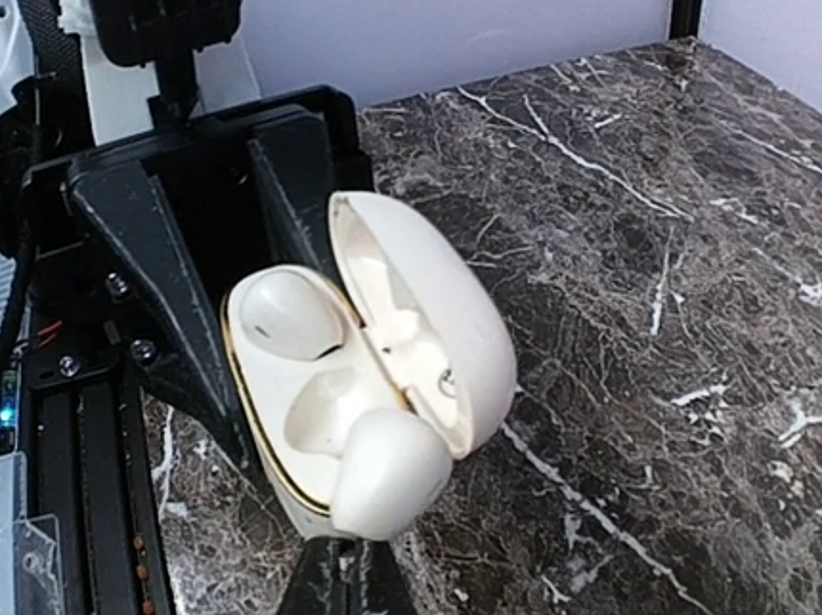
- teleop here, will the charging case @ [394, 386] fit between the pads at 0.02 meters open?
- no
